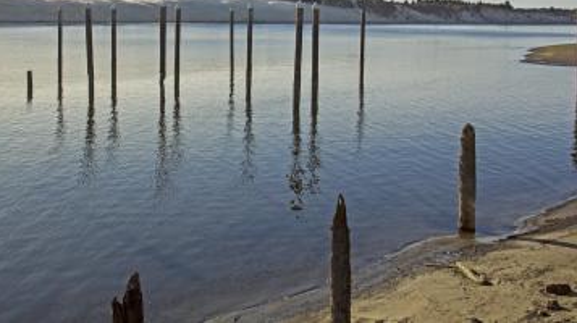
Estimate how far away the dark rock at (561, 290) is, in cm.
814.1
